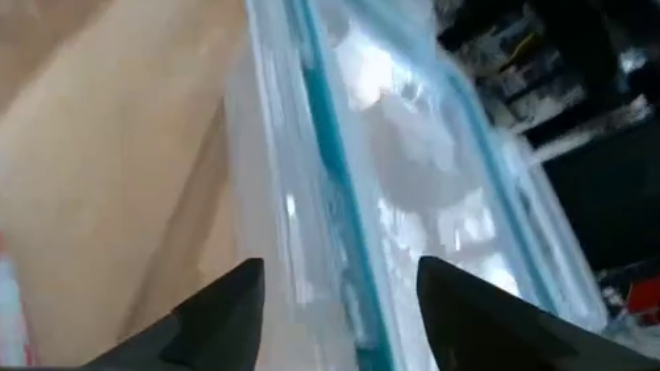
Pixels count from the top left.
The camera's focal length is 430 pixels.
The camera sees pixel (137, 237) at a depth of 15.9 cm.
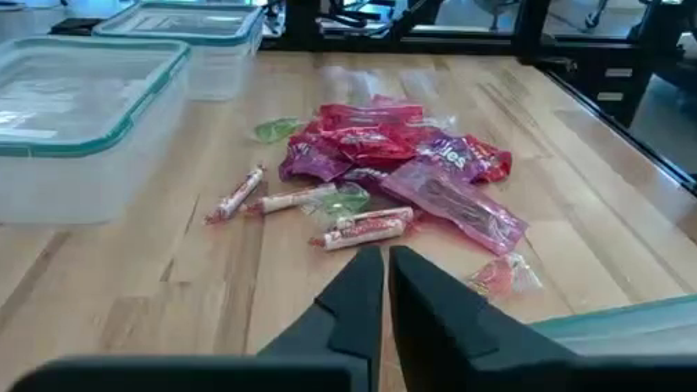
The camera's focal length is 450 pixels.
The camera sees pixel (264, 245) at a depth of 31.9 cm.
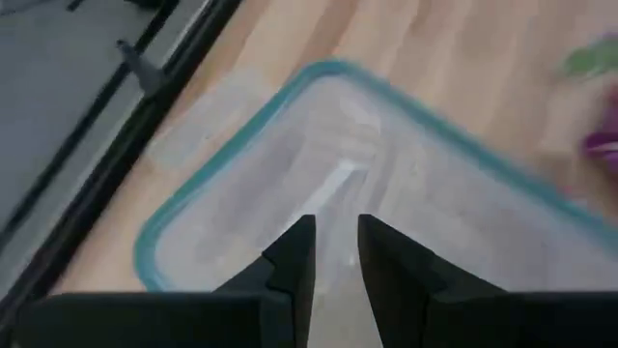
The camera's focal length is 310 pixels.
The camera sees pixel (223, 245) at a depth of 26.2 cm.
